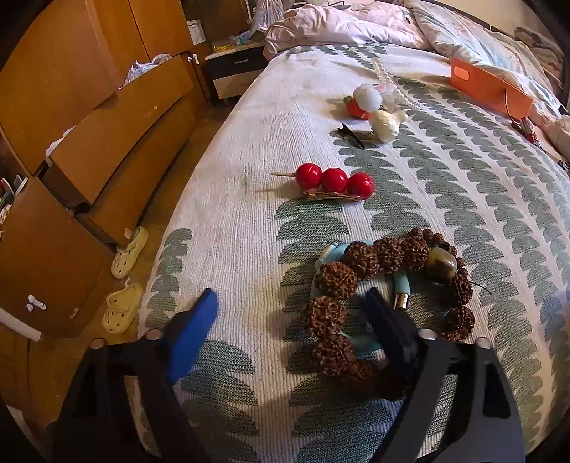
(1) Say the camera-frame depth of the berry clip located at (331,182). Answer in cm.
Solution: 13.9 centimetres, roughly.
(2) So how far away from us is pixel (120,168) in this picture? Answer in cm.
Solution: Close to 57.7 centimetres.
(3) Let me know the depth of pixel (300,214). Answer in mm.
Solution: Somewhere near 149 millimetres.
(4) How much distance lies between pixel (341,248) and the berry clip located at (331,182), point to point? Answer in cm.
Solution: 4.8 centimetres or so.
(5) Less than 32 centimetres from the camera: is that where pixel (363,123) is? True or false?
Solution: True.
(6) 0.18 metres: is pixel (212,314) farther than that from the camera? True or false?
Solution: False.
